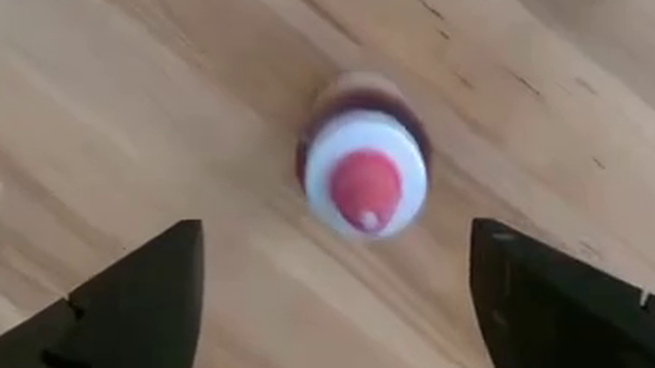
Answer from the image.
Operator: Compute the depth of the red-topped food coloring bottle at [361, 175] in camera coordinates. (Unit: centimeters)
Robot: Around 12.6 centimeters
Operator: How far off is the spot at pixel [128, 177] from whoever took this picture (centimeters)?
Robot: Around 23.6 centimeters
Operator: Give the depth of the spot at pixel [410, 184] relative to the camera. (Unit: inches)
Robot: Around 5.2 inches
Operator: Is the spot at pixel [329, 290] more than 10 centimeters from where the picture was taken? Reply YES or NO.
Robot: YES
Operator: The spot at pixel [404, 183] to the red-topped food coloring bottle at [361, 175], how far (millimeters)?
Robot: Around 11 millimeters
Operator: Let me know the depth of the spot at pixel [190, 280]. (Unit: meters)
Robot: Around 0.092 meters
